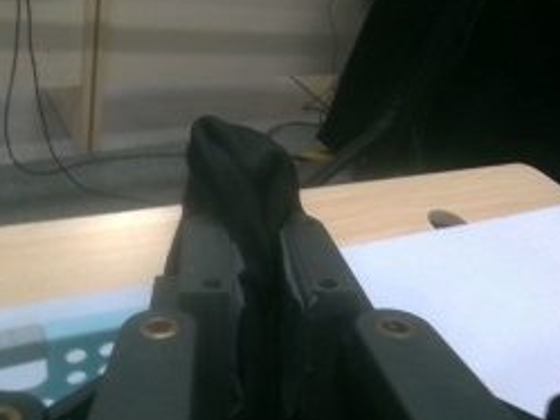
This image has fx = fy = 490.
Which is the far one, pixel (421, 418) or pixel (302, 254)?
pixel (302, 254)
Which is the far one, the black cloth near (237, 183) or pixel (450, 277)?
pixel (450, 277)
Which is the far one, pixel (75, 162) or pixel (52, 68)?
pixel (75, 162)
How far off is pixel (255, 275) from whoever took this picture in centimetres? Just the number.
9.1
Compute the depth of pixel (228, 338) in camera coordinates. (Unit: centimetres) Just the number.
7.7
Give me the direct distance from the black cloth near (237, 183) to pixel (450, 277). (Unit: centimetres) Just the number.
39.1
